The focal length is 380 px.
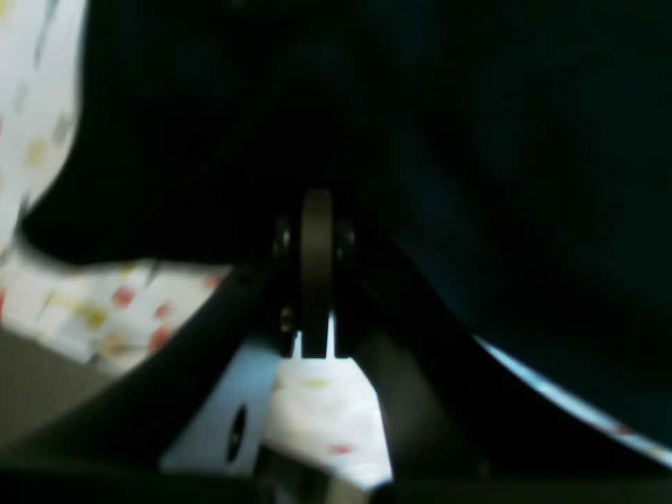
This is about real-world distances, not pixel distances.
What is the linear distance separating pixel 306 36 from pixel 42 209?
127 mm

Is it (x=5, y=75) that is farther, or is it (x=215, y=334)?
(x=5, y=75)

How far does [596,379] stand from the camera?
13.8 centimetres

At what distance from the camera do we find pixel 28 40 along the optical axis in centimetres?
13.6

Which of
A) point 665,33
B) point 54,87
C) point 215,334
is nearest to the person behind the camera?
point 215,334

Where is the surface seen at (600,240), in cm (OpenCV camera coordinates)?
(8.4, -0.4, 12.4)

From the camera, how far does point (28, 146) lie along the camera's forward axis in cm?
14.8

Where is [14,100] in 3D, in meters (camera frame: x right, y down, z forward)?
(-0.125, -0.059, 0.143)

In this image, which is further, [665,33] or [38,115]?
[38,115]

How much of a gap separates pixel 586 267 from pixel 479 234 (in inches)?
1.39

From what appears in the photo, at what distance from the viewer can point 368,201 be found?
13.0cm

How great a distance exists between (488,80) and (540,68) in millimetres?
14

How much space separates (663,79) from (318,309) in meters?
0.115

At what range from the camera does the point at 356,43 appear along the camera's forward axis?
11.6 cm

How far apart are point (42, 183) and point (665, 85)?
217 millimetres

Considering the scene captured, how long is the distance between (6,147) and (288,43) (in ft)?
0.410

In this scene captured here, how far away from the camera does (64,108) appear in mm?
141

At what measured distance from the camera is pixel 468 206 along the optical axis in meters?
0.127

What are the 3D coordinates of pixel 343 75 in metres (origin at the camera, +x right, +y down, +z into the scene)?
(0.002, -0.055, 0.119)

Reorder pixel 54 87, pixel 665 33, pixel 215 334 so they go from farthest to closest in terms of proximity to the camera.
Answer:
pixel 54 87 > pixel 665 33 > pixel 215 334

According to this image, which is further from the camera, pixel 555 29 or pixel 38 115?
pixel 38 115

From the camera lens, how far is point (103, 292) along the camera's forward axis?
0.160m

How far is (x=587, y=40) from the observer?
0.109 meters
